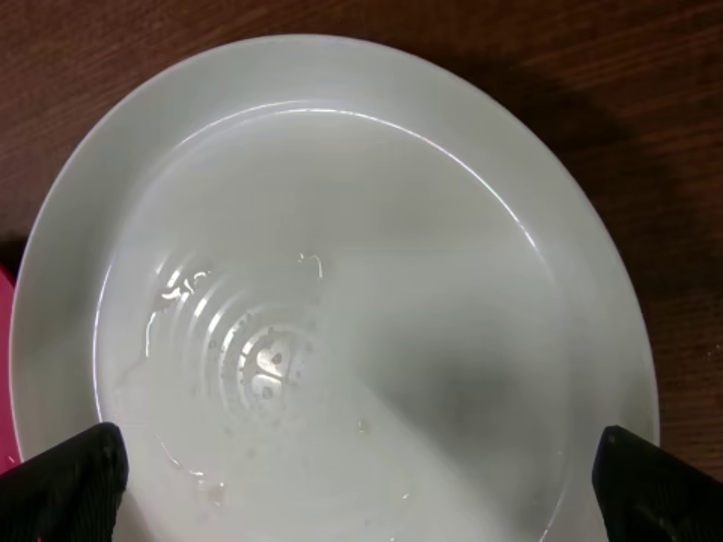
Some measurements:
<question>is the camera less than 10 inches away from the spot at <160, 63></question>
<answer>Yes</answer>
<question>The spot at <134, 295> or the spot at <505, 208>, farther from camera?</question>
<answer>spot at <134, 295></answer>
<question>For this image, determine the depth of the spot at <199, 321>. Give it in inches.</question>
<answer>6.4</answer>
